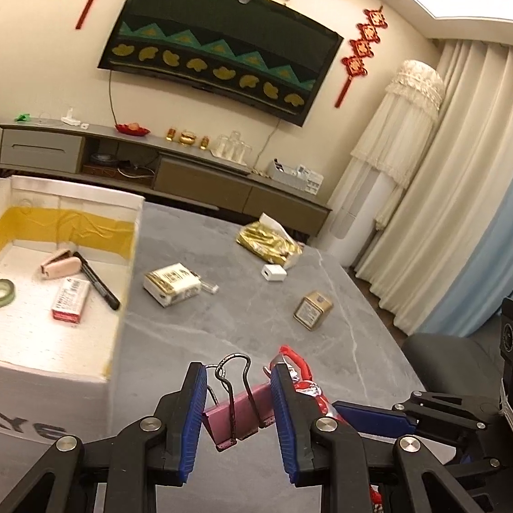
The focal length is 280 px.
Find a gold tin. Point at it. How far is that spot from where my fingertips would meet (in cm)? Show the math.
Where the fingertips would meet: at (236, 371), depth ≈ 13.1 cm
Gold tin: at (313, 310), depth ≈ 47.0 cm
Ahead = object depth - fingertip depth = 47.0 - 13.1 = 33.9 cm
Right of the fingertips ≈ 13.1 cm
Down from the fingertips ≈ -1.3 cm
Straight-line distance = √(ahead² + right² + down²) = √(33.9² + 13.1² + (-1.3)²) = 36.4 cm
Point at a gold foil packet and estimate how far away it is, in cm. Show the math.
Pixel: (268, 244)
Opposite edges: (247, 224), (296, 258)
Apparent size = √((296 - 247)² + (258 - 224)²) = 60 px
True size ≈ 13.9 cm
Distance = focal length · true size / apparent size = 280 · 13.9 / 60 = 64.9 cm
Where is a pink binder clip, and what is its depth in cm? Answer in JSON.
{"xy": [233, 416], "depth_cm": 11.0}
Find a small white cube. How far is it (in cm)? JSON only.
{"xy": [275, 274], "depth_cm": 56.3}
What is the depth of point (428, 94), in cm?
117.0
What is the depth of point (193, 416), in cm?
8.6
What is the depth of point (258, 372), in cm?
36.4
